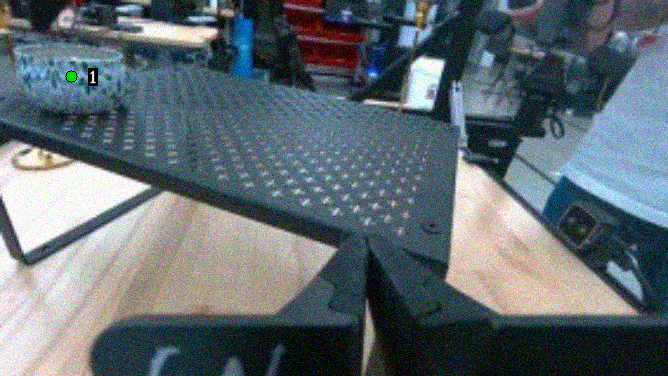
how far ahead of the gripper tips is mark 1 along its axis 12.2 cm
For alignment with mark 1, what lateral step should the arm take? Left by 17.5 cm
